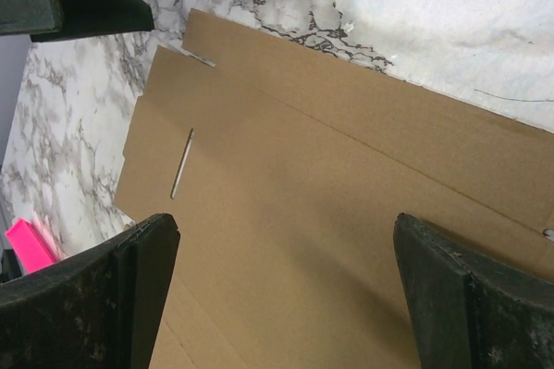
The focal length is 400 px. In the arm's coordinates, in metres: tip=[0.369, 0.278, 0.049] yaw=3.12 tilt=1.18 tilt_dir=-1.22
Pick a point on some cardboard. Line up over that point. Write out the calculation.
Cardboard: at (335, 148)
Spot straight below the gripper: (339, 224)
Gap right in the picture: about 0.000 m
Gap up in the picture: about 0.034 m
Picture right, in the arm's axes = (cos(yaw), sin(yaw)) = (cos(3.12), sin(3.12)) = (-1.000, 0.022)
Picture up, in the arm's axes = (-sin(yaw), cos(yaw)) = (-0.022, -1.000)
Move = gap right * picture right + gap up * picture up = 0.000 * (-1.000, 0.022) + 0.034 * (-0.022, -1.000) = (-0.001, -0.034) m
Target = tip + move = (0.369, 0.278) + (-0.001, -0.034) = (0.368, 0.244) m
Distance to move = sqrt((-0.001)^2 + (-0.034)^2) = 0.034 m
Lined up to begin with (within 0.02 m)? 0.034 >= 0.02, so no
